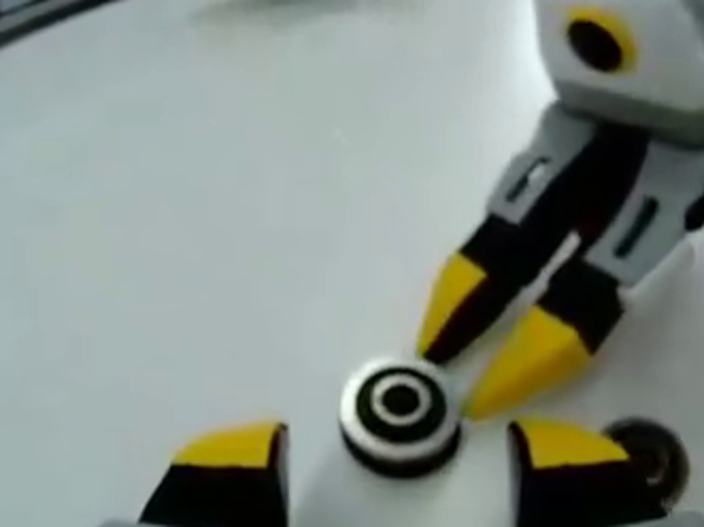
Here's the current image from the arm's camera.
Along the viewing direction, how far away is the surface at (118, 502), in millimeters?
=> 135 mm
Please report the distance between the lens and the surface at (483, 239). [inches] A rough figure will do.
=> 7 in
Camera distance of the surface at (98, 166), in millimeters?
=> 298 mm
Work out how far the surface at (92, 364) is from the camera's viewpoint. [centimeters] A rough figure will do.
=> 18 cm
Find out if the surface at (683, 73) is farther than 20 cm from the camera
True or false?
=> false
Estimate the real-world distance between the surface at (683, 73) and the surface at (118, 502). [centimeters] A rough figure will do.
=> 24 cm
